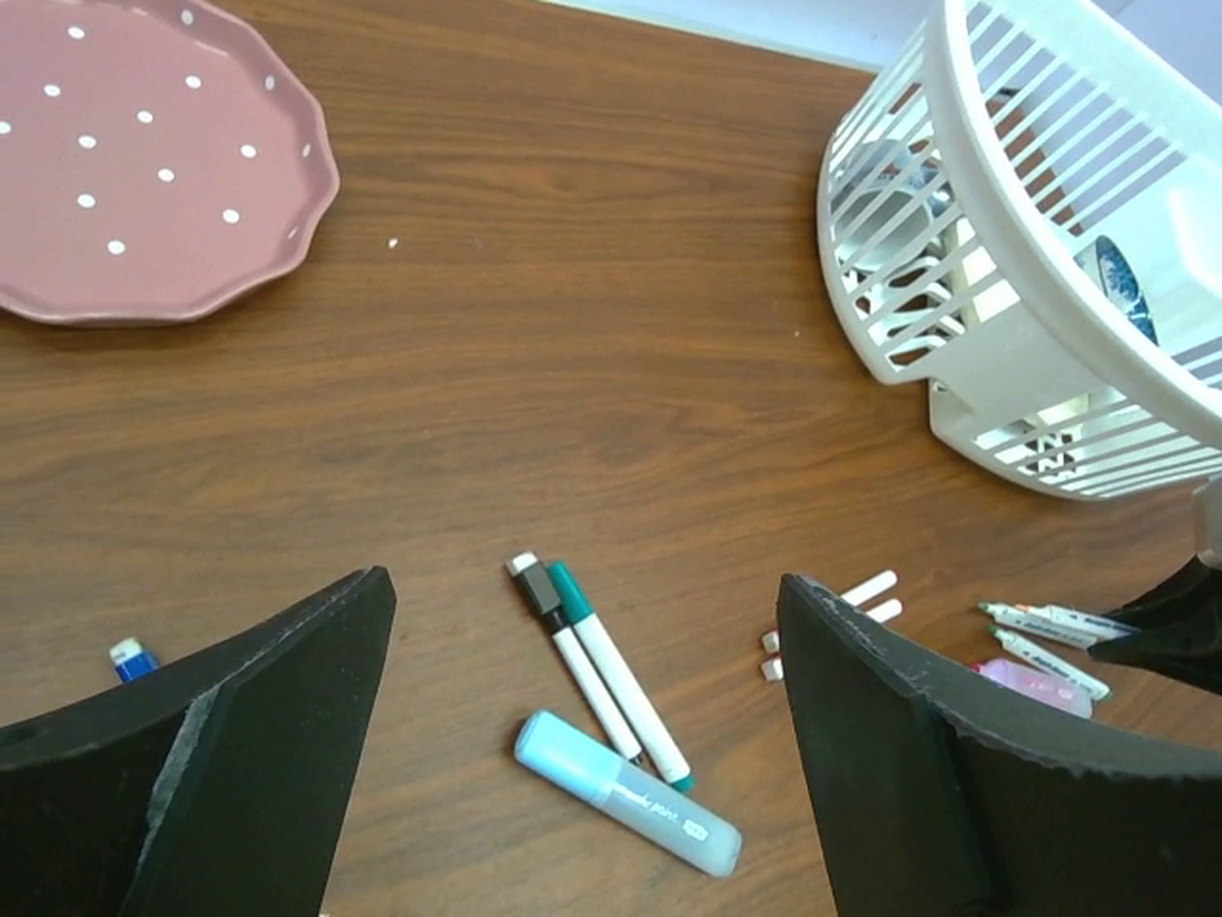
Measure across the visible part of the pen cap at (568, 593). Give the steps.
Actual span: about 3.0 cm
Edges: (553, 562), (581, 618)
Span in the image = sqrt((581 - 553)^2 + (618 - 562)^2) = 63 px
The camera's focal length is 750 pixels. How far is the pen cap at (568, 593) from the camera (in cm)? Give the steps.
Depth = focal length * actual span / span in the image = 750 * 3.0 / 63 = 35.7 cm
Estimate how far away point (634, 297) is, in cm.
45.3
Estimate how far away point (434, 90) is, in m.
0.44
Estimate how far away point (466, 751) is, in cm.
31.6
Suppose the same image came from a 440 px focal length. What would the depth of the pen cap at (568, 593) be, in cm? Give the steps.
Depth = focal length * actual span / span in the image = 440 * 3.0 / 63 = 21.0 cm
